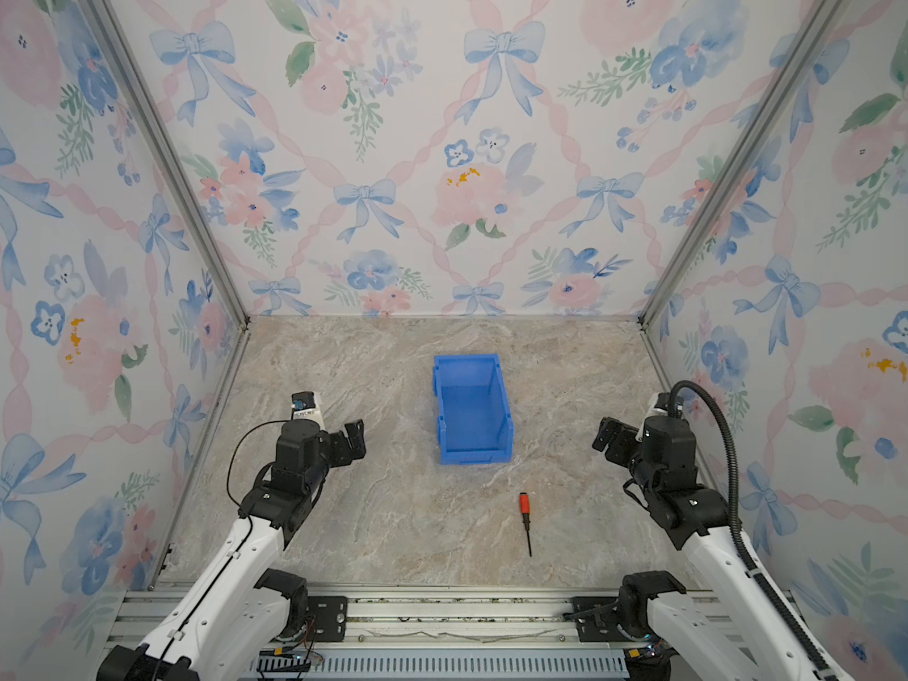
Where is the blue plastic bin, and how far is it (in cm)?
(473, 413), 104.7 cm
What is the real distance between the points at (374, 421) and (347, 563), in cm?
31.7
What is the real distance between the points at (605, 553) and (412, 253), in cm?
80.4
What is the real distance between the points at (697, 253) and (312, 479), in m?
1.036
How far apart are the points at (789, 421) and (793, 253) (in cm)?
31.1
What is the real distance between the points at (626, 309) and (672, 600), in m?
0.833
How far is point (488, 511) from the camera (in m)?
0.882
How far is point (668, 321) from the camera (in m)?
1.169
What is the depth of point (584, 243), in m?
1.068
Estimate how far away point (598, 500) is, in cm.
89.6
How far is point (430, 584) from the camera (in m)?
0.801
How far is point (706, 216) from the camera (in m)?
0.971
